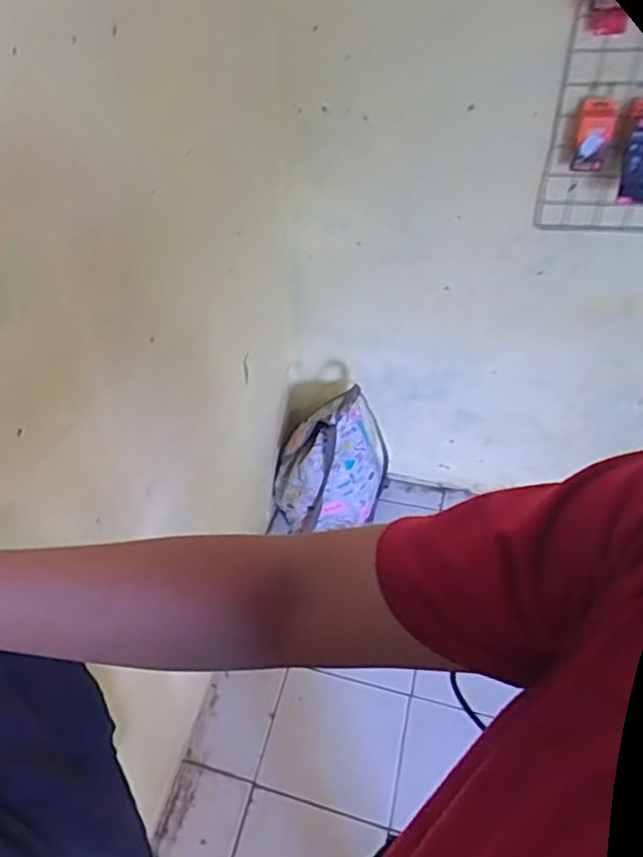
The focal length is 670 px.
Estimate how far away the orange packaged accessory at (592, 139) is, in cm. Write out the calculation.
Opposite edges: (600, 97), (587, 172)
Physical span ~ 16.0 cm
Span in pixels = sqrt((600 - 587)**2 + (172 - 97)**2) = 76 px
Depth = focal length * physical span / span in pixels = 670 * 16.0 / 76 = 141.1 cm
